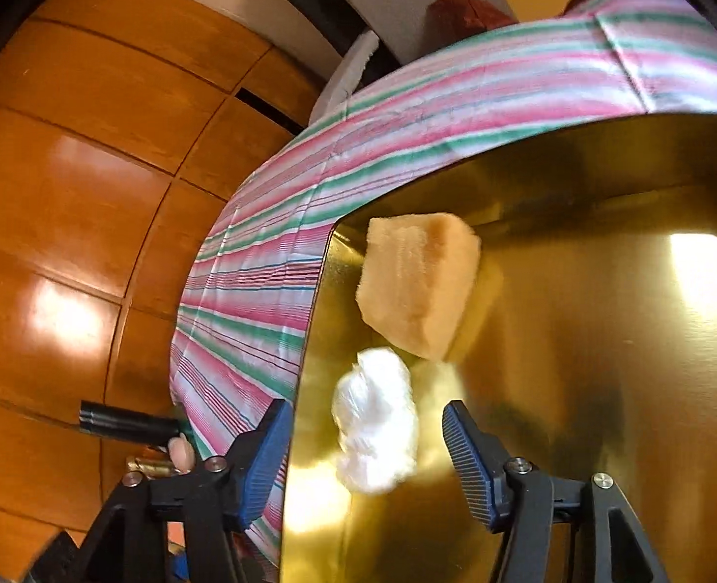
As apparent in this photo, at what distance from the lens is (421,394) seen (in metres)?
0.157

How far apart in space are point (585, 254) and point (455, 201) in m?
0.076

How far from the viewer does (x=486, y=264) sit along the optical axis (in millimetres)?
158

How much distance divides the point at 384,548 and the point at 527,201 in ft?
0.703

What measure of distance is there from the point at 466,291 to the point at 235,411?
284 millimetres

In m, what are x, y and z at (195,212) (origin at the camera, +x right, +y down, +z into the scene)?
(-0.479, -0.244, 0.781)

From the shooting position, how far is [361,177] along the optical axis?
0.934 feet

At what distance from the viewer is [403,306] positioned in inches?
5.95

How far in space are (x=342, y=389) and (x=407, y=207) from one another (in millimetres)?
108

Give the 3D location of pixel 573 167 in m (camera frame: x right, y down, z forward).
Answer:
(0.103, -0.064, 0.111)

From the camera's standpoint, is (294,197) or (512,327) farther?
(294,197)

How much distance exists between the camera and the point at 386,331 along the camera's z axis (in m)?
0.159

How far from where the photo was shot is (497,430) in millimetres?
121

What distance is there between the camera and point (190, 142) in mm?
750

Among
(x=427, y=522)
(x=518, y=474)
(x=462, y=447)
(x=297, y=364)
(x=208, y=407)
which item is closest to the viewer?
(x=518, y=474)

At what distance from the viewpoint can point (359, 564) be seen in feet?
0.434

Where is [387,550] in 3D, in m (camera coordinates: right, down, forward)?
(0.016, 0.149, 0.127)

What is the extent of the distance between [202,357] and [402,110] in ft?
1.483

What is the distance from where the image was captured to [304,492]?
13.8cm

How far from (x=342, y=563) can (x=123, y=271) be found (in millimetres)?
822

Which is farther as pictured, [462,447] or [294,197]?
[294,197]

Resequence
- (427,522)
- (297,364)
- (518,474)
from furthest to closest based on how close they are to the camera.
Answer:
(297,364) > (427,522) > (518,474)

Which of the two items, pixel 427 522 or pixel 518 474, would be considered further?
pixel 427 522
